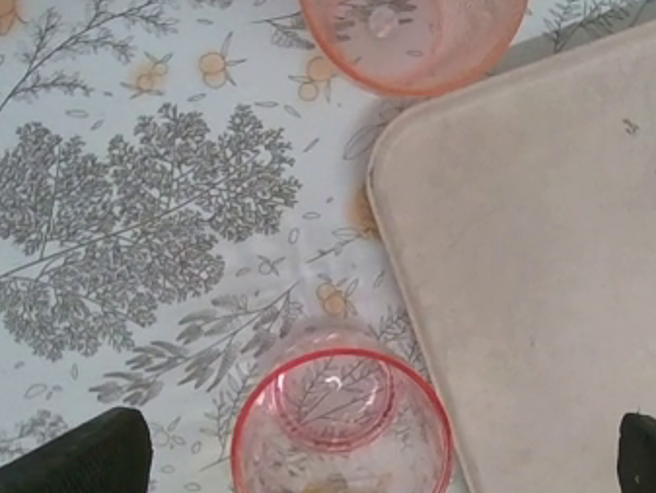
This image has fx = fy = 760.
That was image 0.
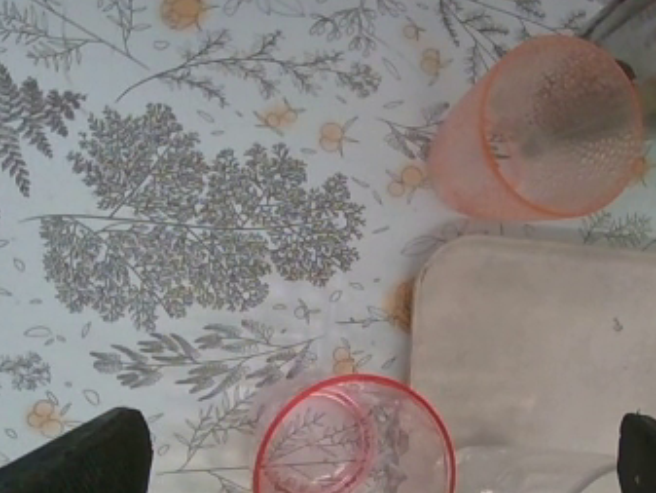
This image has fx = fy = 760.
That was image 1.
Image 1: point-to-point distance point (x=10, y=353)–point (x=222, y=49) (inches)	7.0
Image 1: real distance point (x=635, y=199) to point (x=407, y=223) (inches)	5.6
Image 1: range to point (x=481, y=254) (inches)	16.2
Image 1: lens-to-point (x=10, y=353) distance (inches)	14.0
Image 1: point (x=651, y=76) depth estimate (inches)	12.8
